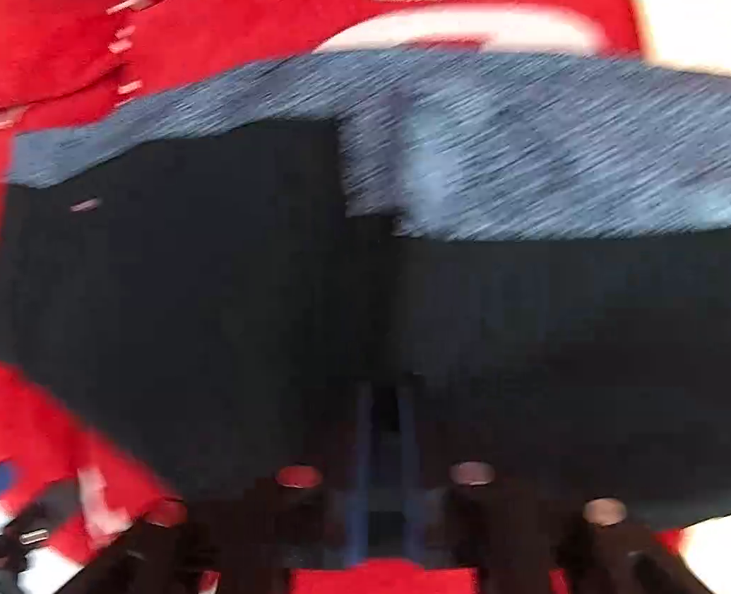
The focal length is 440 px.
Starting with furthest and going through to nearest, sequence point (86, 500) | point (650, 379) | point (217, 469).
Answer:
point (86, 500), point (217, 469), point (650, 379)

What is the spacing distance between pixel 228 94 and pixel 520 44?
0.12 meters

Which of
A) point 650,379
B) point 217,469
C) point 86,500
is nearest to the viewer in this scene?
point 650,379

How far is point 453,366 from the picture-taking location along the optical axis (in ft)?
0.41

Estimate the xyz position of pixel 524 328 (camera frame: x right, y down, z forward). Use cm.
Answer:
(4.6, 0.9, 12.1)

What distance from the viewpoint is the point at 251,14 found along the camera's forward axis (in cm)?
20.2

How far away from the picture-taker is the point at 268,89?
0.16m

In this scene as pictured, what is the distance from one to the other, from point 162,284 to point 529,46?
182 millimetres

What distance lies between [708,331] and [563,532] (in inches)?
3.22

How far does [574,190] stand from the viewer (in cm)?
11.6

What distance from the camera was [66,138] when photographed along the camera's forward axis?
231mm

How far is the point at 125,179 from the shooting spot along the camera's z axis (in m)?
0.19

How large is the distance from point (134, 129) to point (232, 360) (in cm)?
13.5

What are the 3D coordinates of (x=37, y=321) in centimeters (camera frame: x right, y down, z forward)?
(-20.8, 1.8, 21.9)

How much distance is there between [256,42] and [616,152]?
18.6cm

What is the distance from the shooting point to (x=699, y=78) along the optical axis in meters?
0.10

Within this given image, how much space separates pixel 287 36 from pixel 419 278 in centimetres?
15.2

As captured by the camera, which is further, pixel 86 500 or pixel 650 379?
pixel 86 500

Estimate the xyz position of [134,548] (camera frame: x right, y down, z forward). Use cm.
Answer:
(-4.1, 4.4, 6.0)

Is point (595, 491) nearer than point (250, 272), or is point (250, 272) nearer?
point (595, 491)

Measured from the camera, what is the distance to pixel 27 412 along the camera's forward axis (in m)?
0.25

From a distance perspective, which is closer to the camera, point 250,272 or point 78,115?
point 250,272

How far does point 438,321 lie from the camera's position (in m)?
0.13
